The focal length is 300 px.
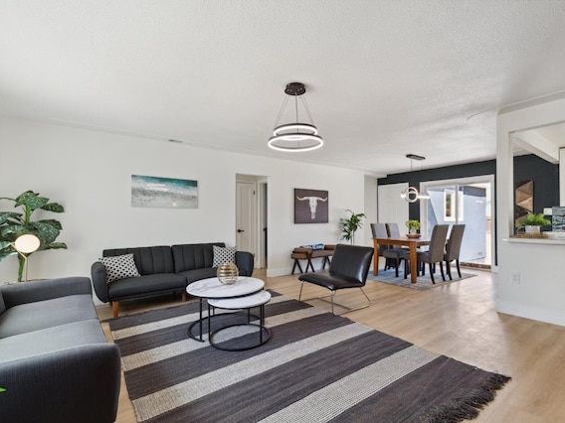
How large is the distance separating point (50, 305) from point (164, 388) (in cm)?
134

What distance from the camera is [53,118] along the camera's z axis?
372cm

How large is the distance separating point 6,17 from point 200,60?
1.16 metres

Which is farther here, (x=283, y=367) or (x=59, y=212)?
(x=59, y=212)

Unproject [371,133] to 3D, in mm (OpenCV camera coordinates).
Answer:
(1329, -1164, 4367)

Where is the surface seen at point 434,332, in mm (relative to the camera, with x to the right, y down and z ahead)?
(1561, 1241, 2999)

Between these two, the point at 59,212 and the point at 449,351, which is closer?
the point at 449,351

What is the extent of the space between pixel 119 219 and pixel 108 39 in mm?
2892

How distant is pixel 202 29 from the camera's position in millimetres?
1950

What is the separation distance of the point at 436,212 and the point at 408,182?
43.4 inches

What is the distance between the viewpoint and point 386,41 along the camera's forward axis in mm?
2044

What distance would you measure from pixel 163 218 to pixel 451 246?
5.08m

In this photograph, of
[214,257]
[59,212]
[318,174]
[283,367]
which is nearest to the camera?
[283,367]

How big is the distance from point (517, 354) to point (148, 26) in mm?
3814

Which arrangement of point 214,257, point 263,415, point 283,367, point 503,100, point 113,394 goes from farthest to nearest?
point 214,257
point 503,100
point 283,367
point 263,415
point 113,394

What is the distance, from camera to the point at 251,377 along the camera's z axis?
2193 mm

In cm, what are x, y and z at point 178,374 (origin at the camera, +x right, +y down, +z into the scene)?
(-79, 124, 226)

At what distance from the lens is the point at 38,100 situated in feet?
10.4

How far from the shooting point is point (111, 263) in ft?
12.7

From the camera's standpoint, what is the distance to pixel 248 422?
173cm

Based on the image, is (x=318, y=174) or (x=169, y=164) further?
(x=318, y=174)

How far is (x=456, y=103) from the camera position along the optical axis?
3193 millimetres

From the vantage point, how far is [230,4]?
5.62ft
